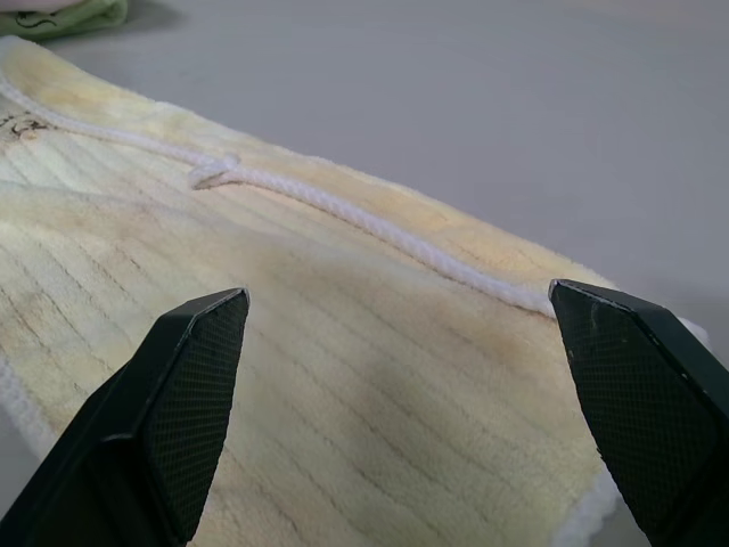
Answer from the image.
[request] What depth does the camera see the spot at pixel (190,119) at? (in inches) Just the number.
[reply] 11.9
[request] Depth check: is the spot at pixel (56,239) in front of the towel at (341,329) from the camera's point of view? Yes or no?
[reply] no
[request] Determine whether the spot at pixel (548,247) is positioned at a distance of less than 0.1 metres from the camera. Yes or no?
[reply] no
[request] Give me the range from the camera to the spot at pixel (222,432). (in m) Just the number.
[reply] 0.084
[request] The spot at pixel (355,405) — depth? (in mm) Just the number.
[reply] 154
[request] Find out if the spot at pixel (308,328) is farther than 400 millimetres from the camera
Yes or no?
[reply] no
